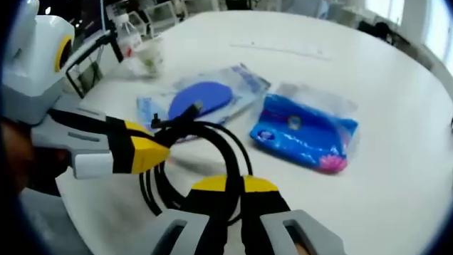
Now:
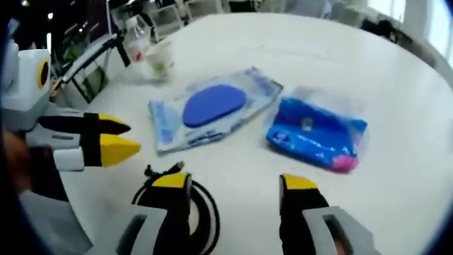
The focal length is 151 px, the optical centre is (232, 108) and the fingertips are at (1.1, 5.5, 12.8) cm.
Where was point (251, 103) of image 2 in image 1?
[237, 100]
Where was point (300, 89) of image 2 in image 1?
[285, 86]
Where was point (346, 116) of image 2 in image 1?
[335, 115]
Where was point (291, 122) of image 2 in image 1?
[278, 120]
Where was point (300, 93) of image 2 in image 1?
[285, 90]
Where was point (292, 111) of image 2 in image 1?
[278, 109]
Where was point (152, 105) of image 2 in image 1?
[140, 101]
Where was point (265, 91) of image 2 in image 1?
[252, 88]
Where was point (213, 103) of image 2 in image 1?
[199, 100]
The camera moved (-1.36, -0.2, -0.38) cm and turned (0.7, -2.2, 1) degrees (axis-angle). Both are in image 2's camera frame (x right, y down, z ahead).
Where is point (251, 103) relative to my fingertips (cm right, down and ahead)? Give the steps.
Same point in image 1: (237, 100)
Lens distortion: small
Corrected for the turn = (237, 100) rotated by (-0.7, 2.2, -1) degrees = (243, 102)
Parallax in x = 243 - 251 = -8 px, too small to triangulate
Depth by eye ≈ 23.9 cm
Right of the camera = (x - centre x) * depth / focal length = (251 - 232) * 23.9 / 151 = 3.0 cm
Down from the camera = (y - centre y) * depth / focal length = (103 - 108) * 23.9 / 151 = -0.8 cm
From the fingertips = (right, down, depth) - fingertips = (3.0, -0.8, 23.9) - (1.1, 5.5, 12.8) = (1.9, -6.3, 11.1) cm
If I closed now, would that point be between the fingertips? no
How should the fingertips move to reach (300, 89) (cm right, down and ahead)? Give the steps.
Same point in image 1: (285, 86)
Lens distortion: small
Corrected for the turn = (285, 86) rotated by (-0.7, 2.2, -1) degrees = (291, 87)
Parallax in x = 291 - 300 = -9 px, too small to triangulate
Depth by eye ≈ 17.1 cm
Right of the camera ≈ 8.4 cm
Down from the camera ≈ -2.3 cm
From the fingertips = (right, down, depth) - fingertips = (8.4, -2.3, 17.1) - (1.1, 5.5, 12.8) = (7.3, -7.8, 4.3) cm
If I closed now, would that point be between the fingertips? no
